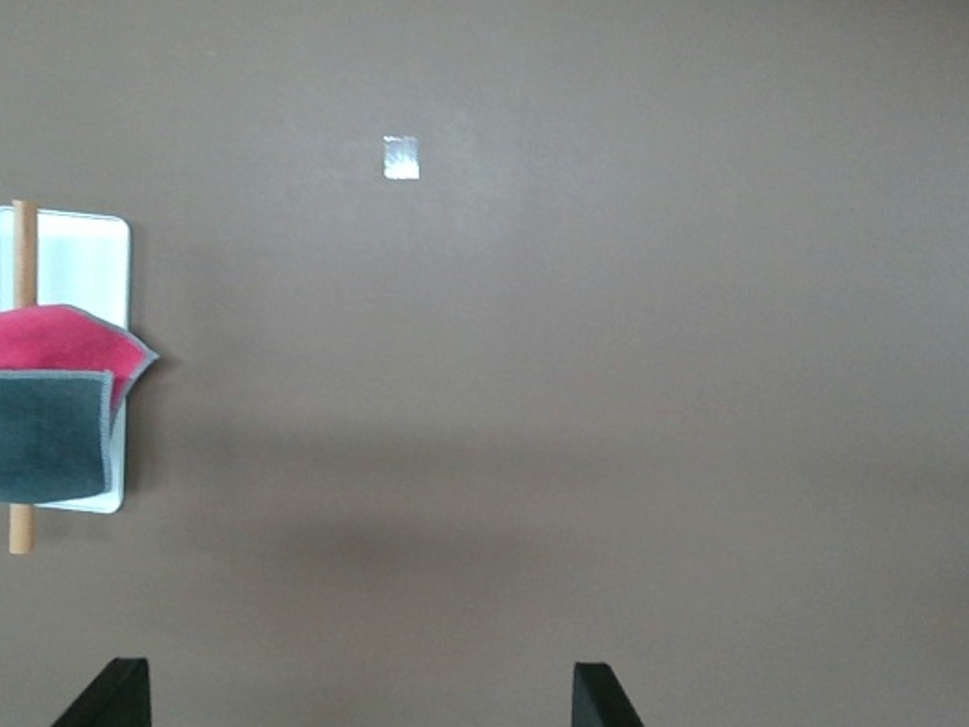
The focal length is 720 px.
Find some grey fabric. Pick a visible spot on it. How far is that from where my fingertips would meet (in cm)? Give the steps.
Where the fingertips would meet: at (365, 675), depth ≈ 16.4 cm
Grey fabric: at (21, 438), depth ≈ 46.9 cm
Ahead = object depth − fingertip depth = 46.9 − 16.4 = 30.5 cm
Right of the fingertips ≈ -24.6 cm
Down from the fingertips ≈ -4.0 cm
Total distance = √(ahead² + right² + down²) = √(30.5² + (-24.6)² + (-4.0)²) = 39.4 cm
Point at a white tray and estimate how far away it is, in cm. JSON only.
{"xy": [82, 248], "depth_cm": 55.5}
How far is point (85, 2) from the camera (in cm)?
52.6
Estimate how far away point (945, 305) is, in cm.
55.5
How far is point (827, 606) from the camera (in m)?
0.599
